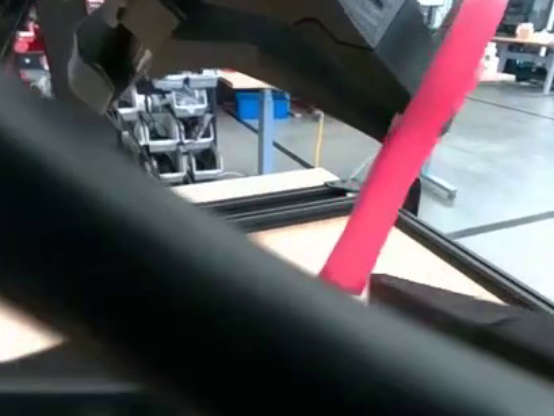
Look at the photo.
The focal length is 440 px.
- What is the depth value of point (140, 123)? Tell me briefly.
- Looks like 200 cm.
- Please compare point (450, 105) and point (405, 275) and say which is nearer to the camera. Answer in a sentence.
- I'd say point (450, 105).
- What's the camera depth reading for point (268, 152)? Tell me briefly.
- Roughly 257 cm.
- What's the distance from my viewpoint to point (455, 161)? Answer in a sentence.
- I'd say 337 cm.
